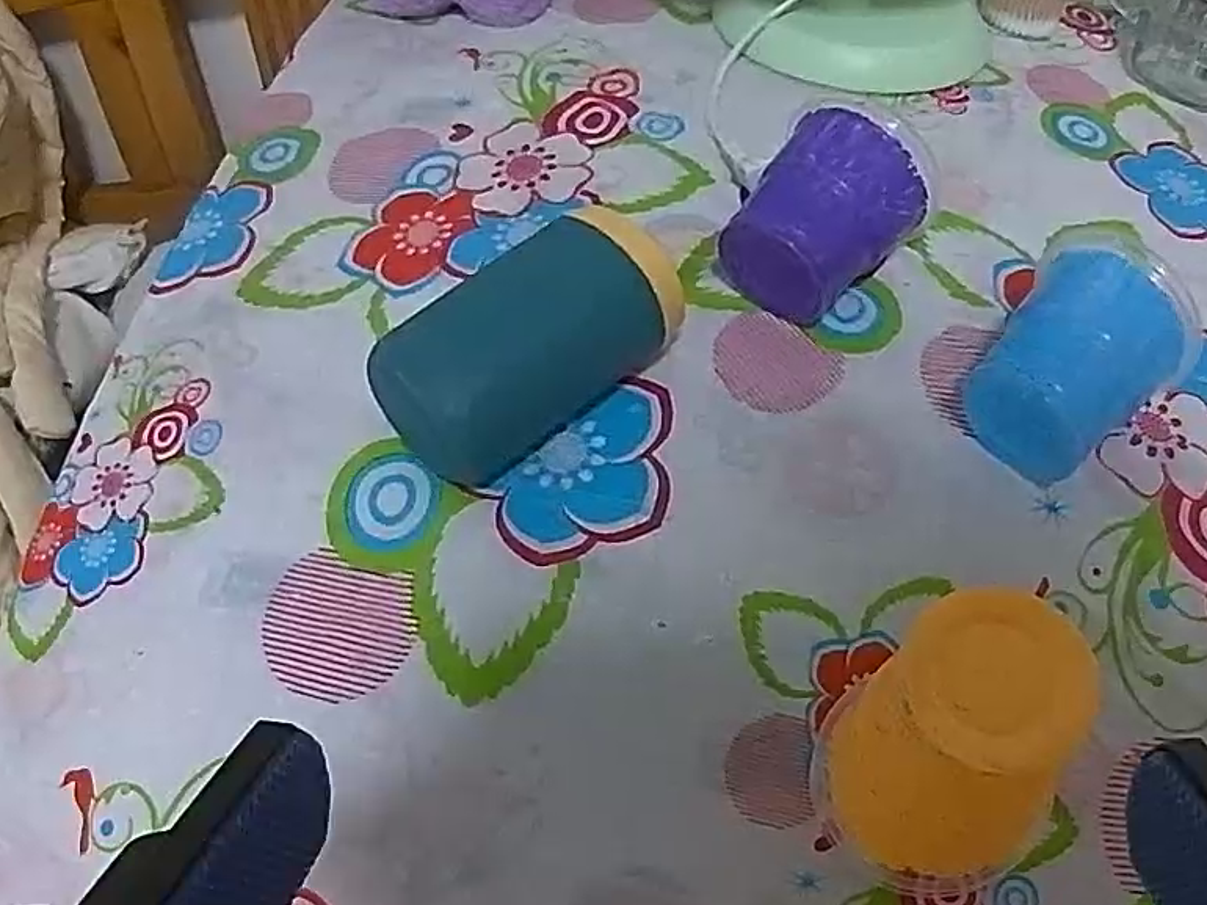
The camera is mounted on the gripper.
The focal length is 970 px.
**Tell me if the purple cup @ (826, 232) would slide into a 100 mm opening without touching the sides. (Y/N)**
Y

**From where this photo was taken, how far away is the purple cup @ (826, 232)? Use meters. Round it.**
about 0.37 m

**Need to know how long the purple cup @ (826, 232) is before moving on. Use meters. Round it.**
about 0.09 m

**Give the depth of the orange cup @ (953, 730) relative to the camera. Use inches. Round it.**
about 9 in

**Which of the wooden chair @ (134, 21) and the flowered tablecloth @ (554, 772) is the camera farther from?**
the wooden chair

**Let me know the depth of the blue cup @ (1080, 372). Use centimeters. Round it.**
about 32 cm

